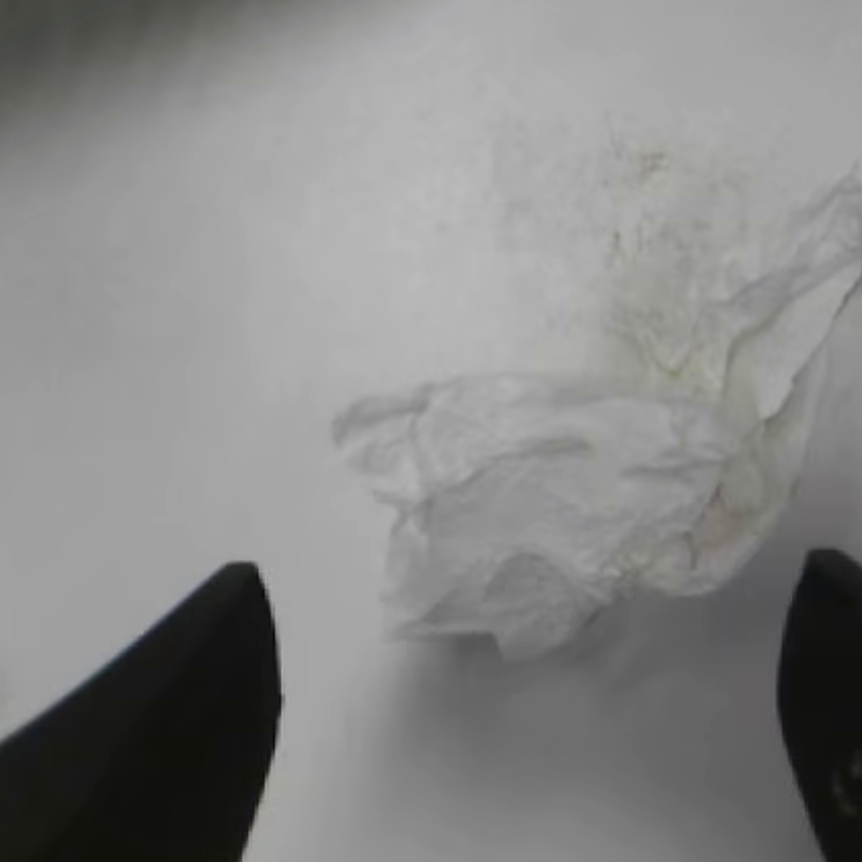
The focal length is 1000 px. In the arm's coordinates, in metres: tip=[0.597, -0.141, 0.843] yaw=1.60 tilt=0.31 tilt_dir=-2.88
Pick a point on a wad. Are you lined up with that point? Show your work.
Wad: pixel (600, 481)
Where the gripper would land: (550, 535)
Error right in the image ≈ 0.008 m
Error up in the image ≈ 0.010 m
Image right, in the arm's axes = (cos(yaw), sin(yaw)) = (cos(1.60), sin(1.60)) = (-0.029, 1.000)
Image up, in the arm's axes = (-sin(yaw), cos(yaw)) = (-1.000, -0.029)
Move = error right * image right + error up * image up = 0.008 * (-0.029, 1.000) + 0.010 * (-1.000, -0.029) = (-0.010, 0.008) m
New position = tip + move = (0.597, -0.141) + (-0.010, 0.008) = (0.587, -0.133) m
Distance to move = sqrt((-0.010)^2 + 0.008^2) = 0.013 m
Lined up (within 0.02 m)? 0.013 < 0.02, so yes
